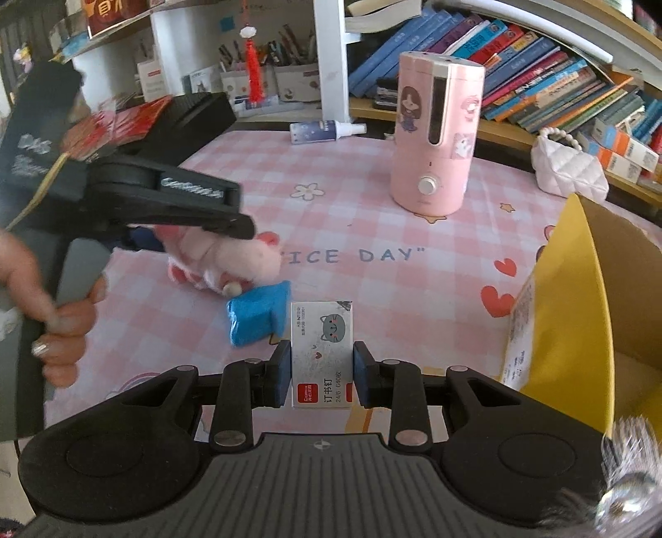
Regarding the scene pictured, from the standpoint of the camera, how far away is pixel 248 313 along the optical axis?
21.0 centimetres

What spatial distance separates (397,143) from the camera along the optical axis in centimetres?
28.9

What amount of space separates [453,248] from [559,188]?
0.236 metres

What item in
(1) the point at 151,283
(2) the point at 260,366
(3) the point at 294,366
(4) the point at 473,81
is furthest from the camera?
(1) the point at 151,283

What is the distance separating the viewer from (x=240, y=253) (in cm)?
21.6

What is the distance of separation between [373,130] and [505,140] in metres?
0.222

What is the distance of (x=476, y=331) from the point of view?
215 millimetres

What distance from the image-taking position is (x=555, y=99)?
1.148 ft

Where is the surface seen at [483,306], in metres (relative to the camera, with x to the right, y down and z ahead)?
(0.136, 0.026, 0.230)

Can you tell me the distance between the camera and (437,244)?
28.2 centimetres

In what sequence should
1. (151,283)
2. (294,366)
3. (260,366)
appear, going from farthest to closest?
(151,283) → (294,366) → (260,366)

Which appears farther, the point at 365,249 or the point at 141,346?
the point at 365,249

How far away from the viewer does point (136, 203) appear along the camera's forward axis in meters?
0.135

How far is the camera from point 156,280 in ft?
0.888

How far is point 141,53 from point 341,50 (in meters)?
0.837

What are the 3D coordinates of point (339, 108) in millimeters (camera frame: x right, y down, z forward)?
(30, -268, 444)

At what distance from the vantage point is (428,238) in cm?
28.8

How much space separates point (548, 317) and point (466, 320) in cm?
8.8

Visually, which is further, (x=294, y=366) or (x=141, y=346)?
(x=141, y=346)

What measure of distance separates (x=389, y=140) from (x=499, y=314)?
0.339 metres

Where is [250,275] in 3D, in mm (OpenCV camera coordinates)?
(-50, 0, 220)

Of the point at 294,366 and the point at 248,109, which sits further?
the point at 248,109

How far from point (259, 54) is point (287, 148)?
13.43 inches
